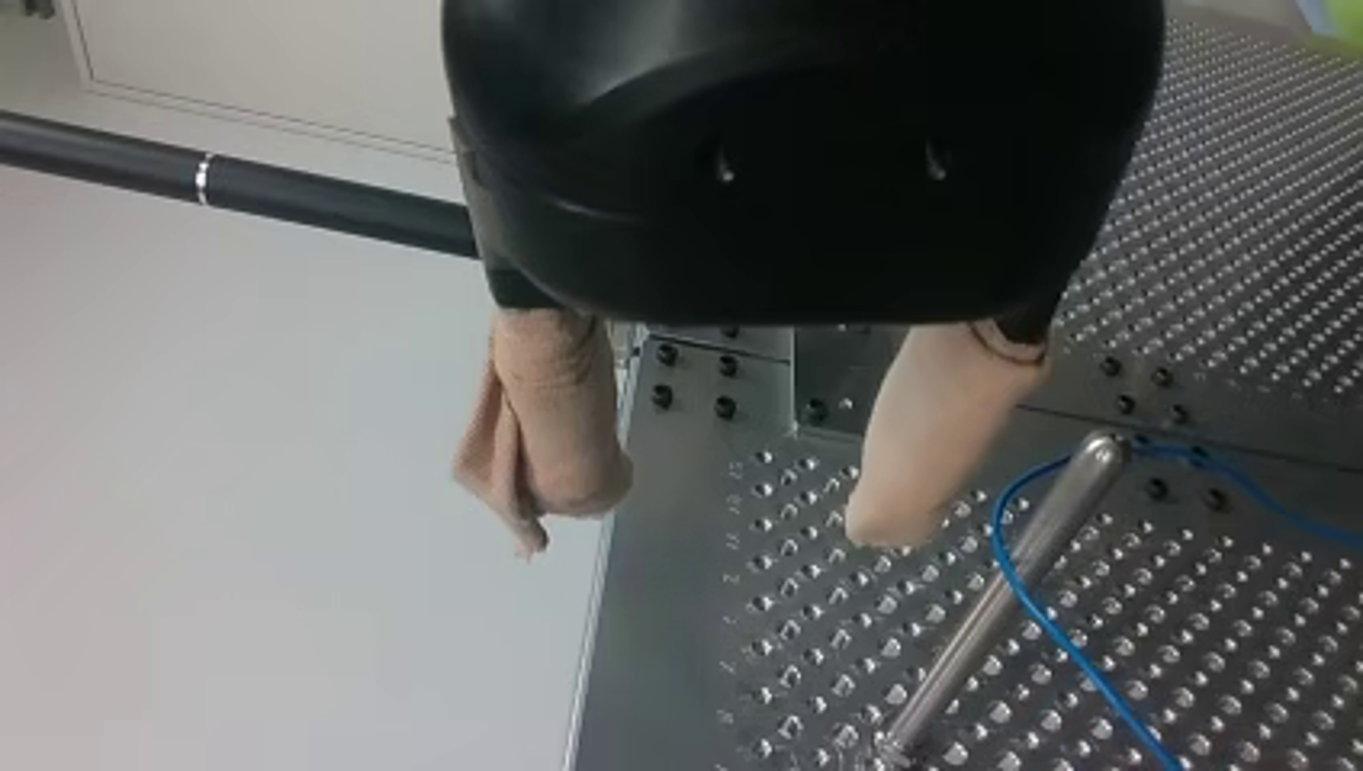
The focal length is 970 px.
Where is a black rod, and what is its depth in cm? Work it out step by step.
Location: (53, 149)
Endpoints: (232, 211), (242, 160)
Apparent size = √((242 − 232)² + (211 − 160)²) = 52 px
True size ≈ 2.9 cm
Distance = focal length × true size ÷ apparent size = 970 × 2.9 ÷ 52 = 54.1 cm
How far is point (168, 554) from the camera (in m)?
1.202
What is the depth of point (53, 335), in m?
1.405
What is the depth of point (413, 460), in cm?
137.8
